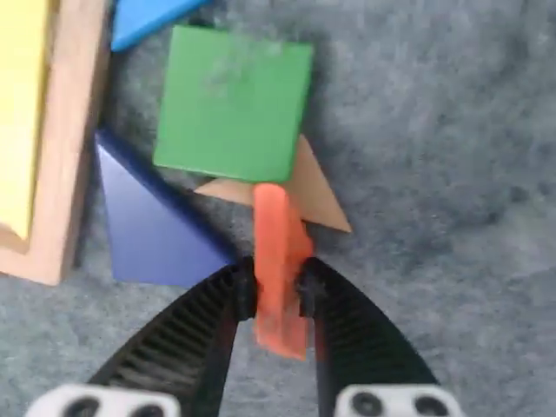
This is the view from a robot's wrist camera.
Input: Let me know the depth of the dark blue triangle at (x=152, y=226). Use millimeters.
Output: 113 mm
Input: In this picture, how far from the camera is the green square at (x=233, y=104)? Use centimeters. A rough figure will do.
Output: 10 cm
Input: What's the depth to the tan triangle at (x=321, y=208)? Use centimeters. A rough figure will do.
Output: 11 cm
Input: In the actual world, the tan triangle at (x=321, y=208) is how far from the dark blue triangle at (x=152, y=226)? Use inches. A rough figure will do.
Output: 2 in
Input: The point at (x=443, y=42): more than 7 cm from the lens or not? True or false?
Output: true
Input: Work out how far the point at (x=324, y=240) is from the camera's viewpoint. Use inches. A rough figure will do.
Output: 5 in
